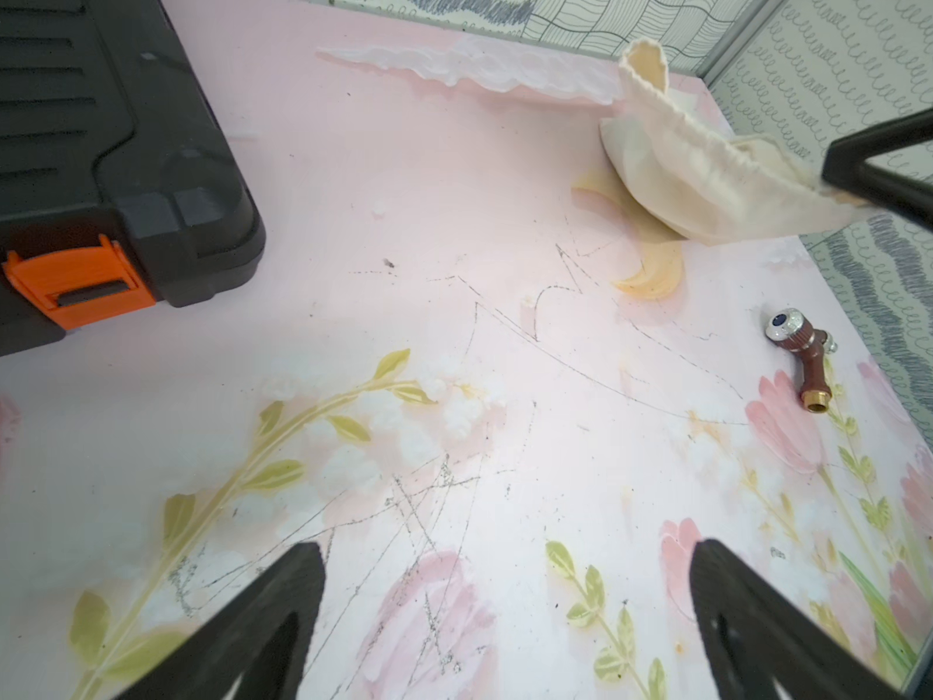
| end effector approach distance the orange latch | 10cm |
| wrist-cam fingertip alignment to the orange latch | 19cm left, then 3cm up |
